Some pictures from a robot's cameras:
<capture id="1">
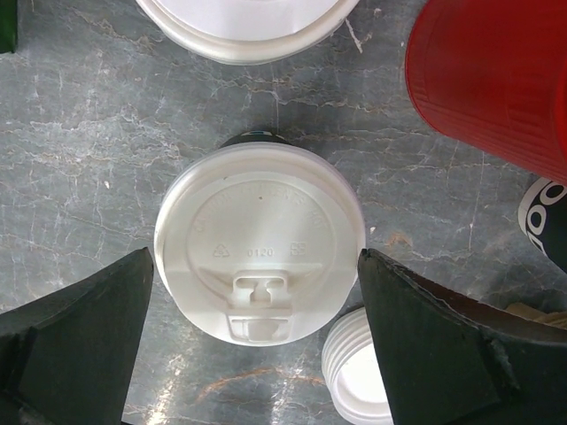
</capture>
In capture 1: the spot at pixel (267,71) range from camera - 9.3 in
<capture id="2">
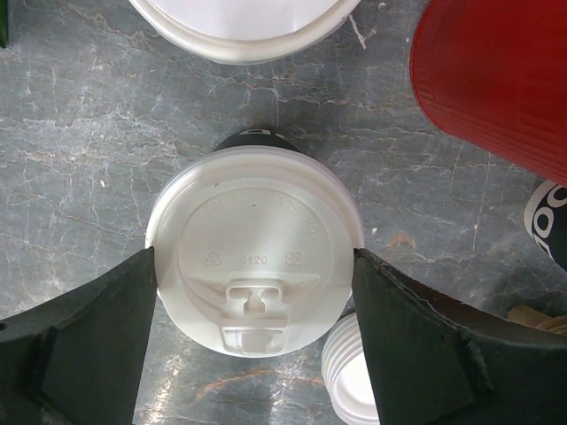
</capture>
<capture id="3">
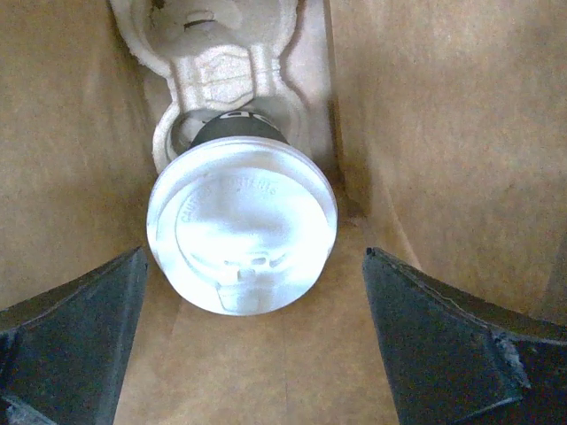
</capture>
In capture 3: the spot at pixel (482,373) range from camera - 2.9 in
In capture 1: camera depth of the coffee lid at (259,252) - 6.0 in
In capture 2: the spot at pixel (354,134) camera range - 9.8 in
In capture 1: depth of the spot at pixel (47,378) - 2.8 in
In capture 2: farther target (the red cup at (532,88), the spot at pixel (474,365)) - the red cup at (532,88)
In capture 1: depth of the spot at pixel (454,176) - 10.7 in
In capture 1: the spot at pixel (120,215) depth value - 10.5 in
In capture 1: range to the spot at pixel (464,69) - 6.8 in
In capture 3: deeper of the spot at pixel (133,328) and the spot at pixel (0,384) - the spot at pixel (133,328)
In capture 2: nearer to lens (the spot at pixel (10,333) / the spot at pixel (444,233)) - the spot at pixel (10,333)
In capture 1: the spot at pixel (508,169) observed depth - 10.8 in
